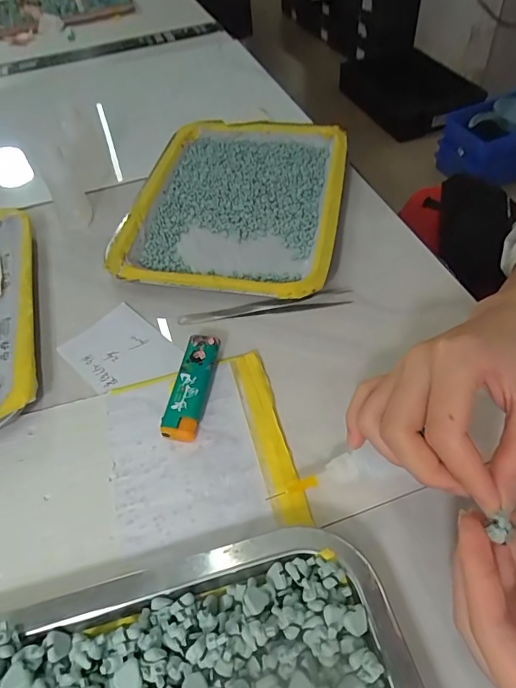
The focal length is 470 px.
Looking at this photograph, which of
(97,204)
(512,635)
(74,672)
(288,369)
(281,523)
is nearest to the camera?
(512,635)

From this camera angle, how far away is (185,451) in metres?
0.296

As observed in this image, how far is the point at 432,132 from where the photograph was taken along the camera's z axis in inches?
89.06

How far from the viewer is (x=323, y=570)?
0.761 feet

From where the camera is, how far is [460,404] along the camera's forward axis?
0.681 feet

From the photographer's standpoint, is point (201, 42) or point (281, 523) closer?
point (281, 523)

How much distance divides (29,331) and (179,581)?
0.721ft

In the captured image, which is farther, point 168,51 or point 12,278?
point 168,51

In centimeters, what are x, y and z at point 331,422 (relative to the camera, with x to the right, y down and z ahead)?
(4.8, 5.1, 30.6)

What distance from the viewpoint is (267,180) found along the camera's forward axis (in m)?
0.475

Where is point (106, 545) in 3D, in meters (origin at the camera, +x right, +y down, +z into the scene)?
(-0.085, 0.114, 0.265)

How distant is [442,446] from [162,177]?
0.385 metres

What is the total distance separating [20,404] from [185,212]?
23.6cm

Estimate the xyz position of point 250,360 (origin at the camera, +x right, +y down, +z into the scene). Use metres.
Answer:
(-0.005, 0.012, 0.338)

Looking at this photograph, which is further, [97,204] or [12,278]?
[97,204]

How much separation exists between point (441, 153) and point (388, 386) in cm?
193.5

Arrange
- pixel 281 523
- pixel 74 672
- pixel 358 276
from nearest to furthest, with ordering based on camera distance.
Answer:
pixel 74 672
pixel 281 523
pixel 358 276

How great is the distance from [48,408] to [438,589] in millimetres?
268

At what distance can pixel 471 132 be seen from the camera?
1.860 m

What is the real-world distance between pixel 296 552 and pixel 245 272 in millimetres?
234

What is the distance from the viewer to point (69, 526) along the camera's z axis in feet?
0.901

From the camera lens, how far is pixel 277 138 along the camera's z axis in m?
0.528

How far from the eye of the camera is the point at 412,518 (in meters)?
0.263
